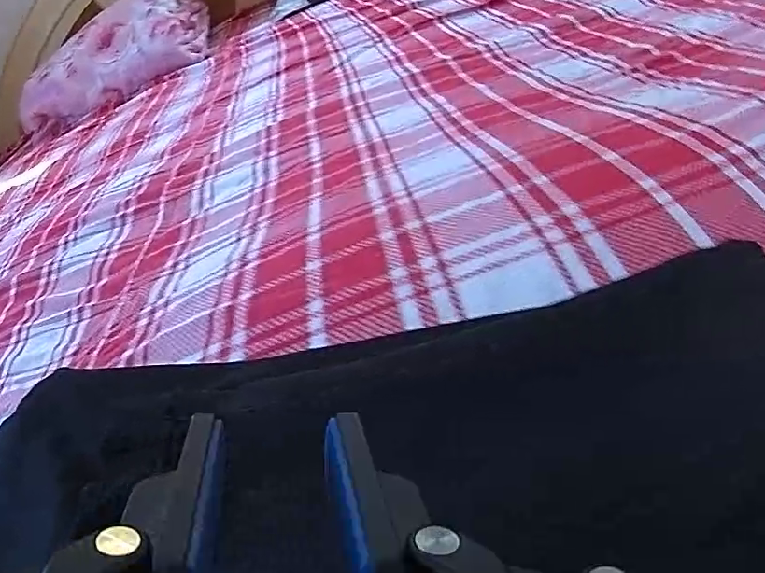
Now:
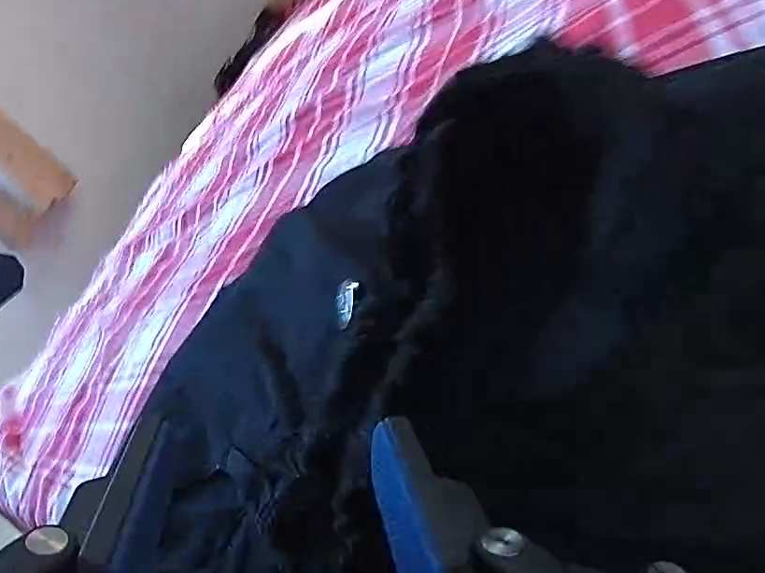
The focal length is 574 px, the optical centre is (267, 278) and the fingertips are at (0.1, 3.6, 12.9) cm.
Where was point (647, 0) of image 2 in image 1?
[349, 242]
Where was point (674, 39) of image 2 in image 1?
[365, 299]
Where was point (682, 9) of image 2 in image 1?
[380, 262]
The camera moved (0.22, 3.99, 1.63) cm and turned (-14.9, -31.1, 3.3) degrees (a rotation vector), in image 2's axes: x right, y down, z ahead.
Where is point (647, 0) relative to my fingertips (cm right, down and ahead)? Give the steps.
Same point in image 1: (349, 242)
Lens distortion: too large to triangulate
Depth ≈ 21.1 cm
Right of the camera ≈ 18.7 cm
Down from the camera ≈ -13.7 cm
From the fingertips = (right, down, depth) − fingertips = (18.7, -13.7, 21.1) − (0.1, 3.6, 12.9) = (18.6, -17.3, 8.2) cm
Between the fingers? no
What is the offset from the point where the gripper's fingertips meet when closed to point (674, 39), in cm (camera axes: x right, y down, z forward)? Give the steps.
Same point in image 1: (365, 299)
Lens distortion: too large to triangulate
Depth ≈ 17.4 cm
Right of the camera ≈ 16.6 cm
Down from the camera ≈ -9.7 cm
From the fingertips = (right, down, depth) − fingertips = (16.6, -9.7, 17.4) − (0.1, 3.6, 12.9) = (16.5, -13.3, 4.5) cm
Between the fingers? no
